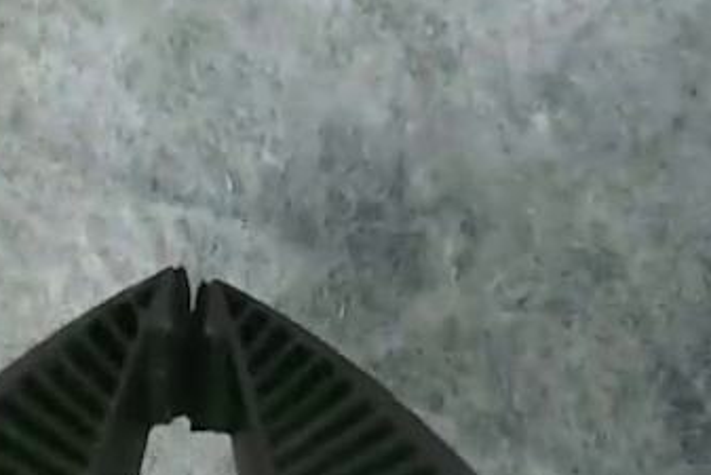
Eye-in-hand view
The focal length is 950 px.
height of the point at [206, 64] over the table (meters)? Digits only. 0.000
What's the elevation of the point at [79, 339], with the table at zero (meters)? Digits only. 0.040
